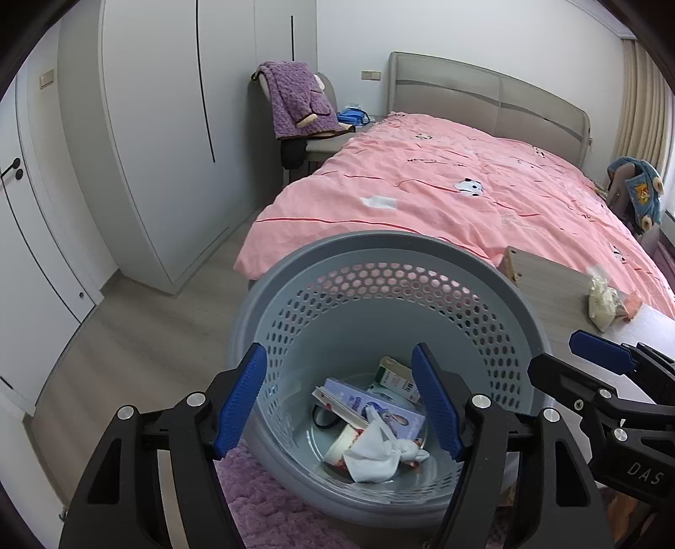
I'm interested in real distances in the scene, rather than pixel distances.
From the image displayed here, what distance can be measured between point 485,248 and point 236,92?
1.408 metres

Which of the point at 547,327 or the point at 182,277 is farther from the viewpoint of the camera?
the point at 182,277

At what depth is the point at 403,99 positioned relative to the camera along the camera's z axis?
165.5cm

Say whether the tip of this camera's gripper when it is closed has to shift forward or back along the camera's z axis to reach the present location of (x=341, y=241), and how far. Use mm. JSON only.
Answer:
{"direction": "forward", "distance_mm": 128}

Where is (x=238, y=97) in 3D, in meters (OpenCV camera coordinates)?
(-0.545, -1.040, 1.054)

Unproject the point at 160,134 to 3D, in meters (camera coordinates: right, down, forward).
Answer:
(-0.720, -0.622, 0.722)

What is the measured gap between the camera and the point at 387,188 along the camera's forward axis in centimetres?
56.2

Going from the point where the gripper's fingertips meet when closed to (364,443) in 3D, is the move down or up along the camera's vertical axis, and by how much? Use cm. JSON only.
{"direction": "down", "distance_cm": 15.0}

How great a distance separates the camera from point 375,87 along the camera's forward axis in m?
1.772

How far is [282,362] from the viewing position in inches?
9.91

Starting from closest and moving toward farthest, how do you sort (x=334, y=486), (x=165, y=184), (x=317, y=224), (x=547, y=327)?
(x=334, y=486) → (x=547, y=327) → (x=317, y=224) → (x=165, y=184)

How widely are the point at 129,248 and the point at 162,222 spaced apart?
0.881 feet

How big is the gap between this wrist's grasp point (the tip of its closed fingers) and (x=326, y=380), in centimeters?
23.8

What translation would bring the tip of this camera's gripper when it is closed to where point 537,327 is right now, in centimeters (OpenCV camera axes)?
(17.2, -0.1, 4.5)

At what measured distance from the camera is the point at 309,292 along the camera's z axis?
265 millimetres

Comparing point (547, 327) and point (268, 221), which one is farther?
point (268, 221)

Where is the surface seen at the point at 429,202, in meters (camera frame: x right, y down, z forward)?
(0.195, -0.186, 0.519)

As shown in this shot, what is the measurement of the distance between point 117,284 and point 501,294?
5.654 ft

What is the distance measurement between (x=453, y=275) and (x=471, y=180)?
1.737 ft

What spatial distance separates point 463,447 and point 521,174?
45.32 inches

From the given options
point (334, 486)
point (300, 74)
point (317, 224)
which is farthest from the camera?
point (300, 74)

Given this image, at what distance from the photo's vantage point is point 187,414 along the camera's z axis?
0.211 ft

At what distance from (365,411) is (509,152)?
1.593m

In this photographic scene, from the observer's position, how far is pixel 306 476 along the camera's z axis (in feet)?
0.354

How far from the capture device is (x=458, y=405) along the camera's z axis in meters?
0.072

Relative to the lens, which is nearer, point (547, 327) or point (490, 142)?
point (547, 327)

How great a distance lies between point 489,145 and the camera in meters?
1.195
